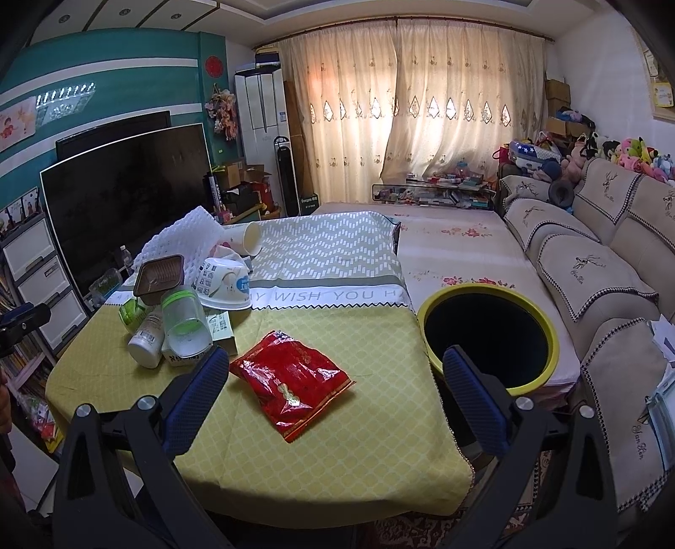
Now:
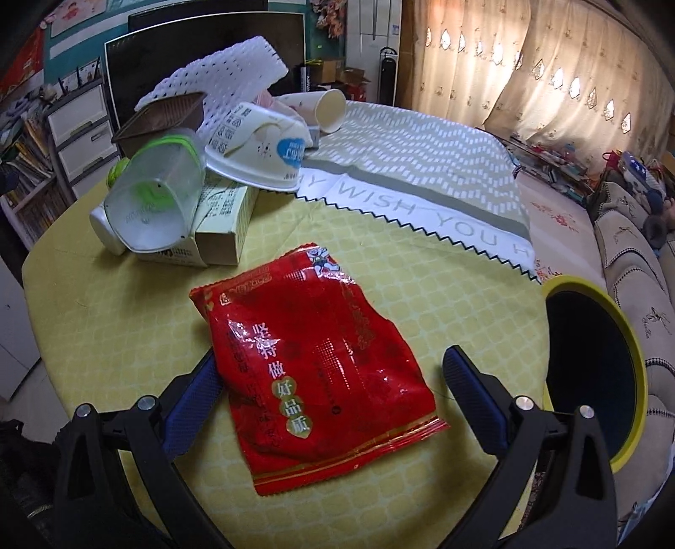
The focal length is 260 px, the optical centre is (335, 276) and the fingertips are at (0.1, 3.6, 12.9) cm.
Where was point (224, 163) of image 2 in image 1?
[210, 300]
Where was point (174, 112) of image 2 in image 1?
[162, 270]
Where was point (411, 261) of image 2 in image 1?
[323, 325]
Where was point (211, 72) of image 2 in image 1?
[178, 238]
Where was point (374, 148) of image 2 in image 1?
[288, 259]
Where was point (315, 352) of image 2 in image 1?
[289, 370]
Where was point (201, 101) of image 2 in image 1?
[181, 262]
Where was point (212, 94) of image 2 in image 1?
[185, 255]
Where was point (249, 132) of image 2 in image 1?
[220, 281]
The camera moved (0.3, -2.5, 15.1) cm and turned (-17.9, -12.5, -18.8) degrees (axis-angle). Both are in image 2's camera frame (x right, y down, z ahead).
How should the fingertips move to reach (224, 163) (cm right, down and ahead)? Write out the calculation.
Same point in image 1: (210, 300)
Lens distortion: large, but it mostly cancels out here
With the camera's turn undone = (210, 300) rotated by (17.9, 12.5, 18.8) degrees = (282, 189)
Shift in x = 282 - 224 = 58 px
Pixels from centre = 282 - 335 = -53 px
Depth = (focal length × move right - pixels from centre × move ahead) / shift = (260 × 0.3 - (-53) × 15.1) / 58 = (78 - (-800.3)) / 58 = 878.3 / 58 = 15.1 cm
Right of the camera ≈ -7.4 cm
Down from the camera ≈ -7.6 cm
From the fingertips = (right, down, depth) - fingertips = (-7.4, -7.6, 15.1) - (0.1, 3.6, 12.9) = (-7.5, -11.2, 2.2) cm
If I closed now, would that point be between the fingertips? no
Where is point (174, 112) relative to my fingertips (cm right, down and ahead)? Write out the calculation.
Same point in image 1: (162, 270)
Lens distortion: too large to triangulate
Depth ≈ 14.7 cm
Right of the camera ≈ -12.9 cm
Down from the camera ≈ -13.1 cm
From the fingertips = (right, down, depth) - fingertips = (-12.9, -13.1, 14.7) - (0.1, 3.6, 12.9) = (-13.0, -16.7, 1.8) cm
If I closed now, would that point be between the fingertips? no
